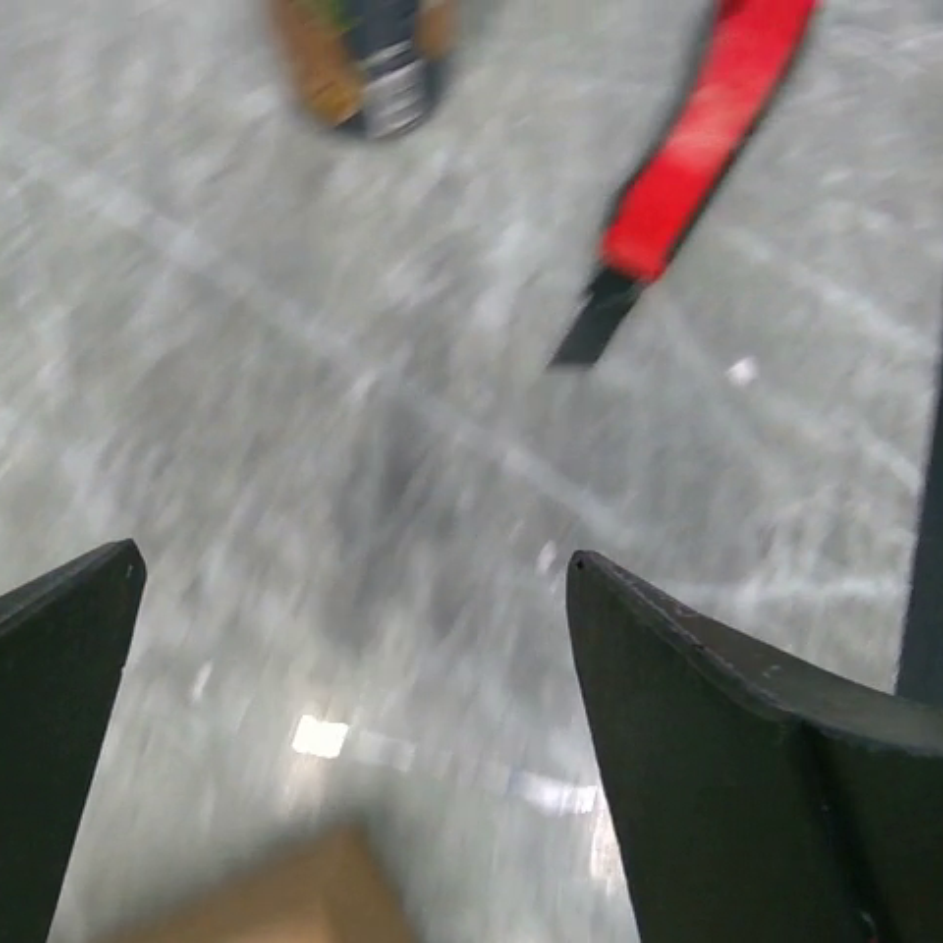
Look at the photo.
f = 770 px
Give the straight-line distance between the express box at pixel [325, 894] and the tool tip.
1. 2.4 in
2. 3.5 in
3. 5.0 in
3
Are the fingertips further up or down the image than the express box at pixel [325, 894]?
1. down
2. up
2
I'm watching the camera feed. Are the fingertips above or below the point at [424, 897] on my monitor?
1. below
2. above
2
